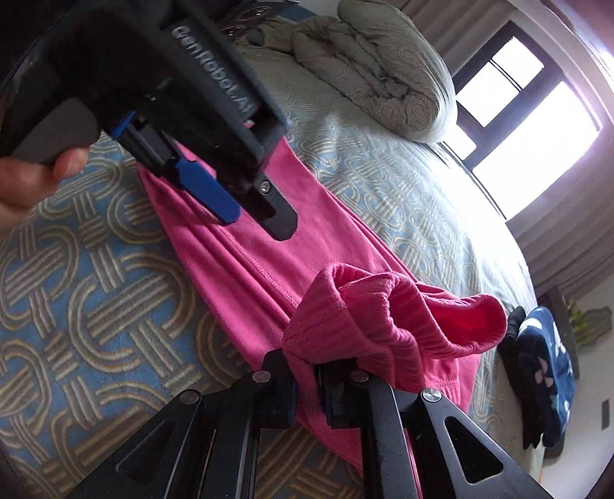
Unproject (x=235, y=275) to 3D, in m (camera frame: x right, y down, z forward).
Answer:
(-0.045, 0.003, 0.141)

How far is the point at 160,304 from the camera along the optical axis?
4.71 inches

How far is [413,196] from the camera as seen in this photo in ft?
1.237

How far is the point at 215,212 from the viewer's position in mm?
146

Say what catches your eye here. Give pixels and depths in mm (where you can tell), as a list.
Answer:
- window (529,127)
- waistband (368,318): 75 mm
- rolled duvet (376,73): 524 mm

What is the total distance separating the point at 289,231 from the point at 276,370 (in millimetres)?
71

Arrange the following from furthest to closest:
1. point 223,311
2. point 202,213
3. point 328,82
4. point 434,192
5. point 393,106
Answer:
point 328,82 > point 393,106 > point 434,192 > point 202,213 > point 223,311

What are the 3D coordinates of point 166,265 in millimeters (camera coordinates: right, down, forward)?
(-92, -3, 134)

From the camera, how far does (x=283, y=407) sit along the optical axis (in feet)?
0.220

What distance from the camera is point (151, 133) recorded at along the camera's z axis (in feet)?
0.318

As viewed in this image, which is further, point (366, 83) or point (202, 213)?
point (366, 83)

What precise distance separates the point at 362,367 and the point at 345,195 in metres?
0.226

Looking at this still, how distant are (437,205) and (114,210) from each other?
0.512 m

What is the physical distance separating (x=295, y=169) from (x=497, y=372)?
39.8 centimetres

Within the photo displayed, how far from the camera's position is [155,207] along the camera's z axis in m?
0.143

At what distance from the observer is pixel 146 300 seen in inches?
4.57

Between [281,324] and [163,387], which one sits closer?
[163,387]

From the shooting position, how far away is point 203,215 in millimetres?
153
